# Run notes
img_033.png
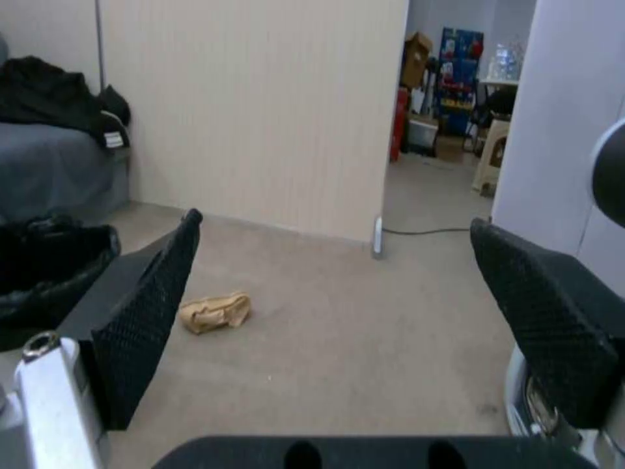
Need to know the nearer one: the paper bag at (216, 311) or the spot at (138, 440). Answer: the spot at (138, 440)
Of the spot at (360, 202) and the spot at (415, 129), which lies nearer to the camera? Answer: the spot at (360, 202)
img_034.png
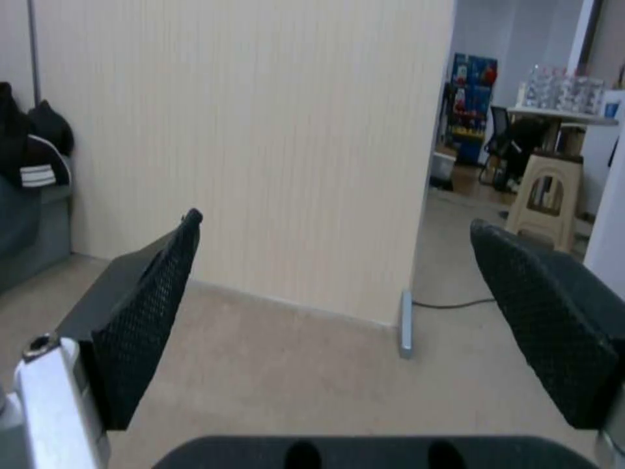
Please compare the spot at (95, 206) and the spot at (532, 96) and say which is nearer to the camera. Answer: the spot at (95, 206)
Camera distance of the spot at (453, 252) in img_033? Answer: roughly 1.50 metres
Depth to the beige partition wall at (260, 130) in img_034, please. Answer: roughly 1.00 metres
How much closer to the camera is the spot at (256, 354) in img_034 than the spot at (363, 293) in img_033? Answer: 0.25 metres
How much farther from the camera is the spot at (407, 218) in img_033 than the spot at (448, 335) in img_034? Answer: 0.77 metres
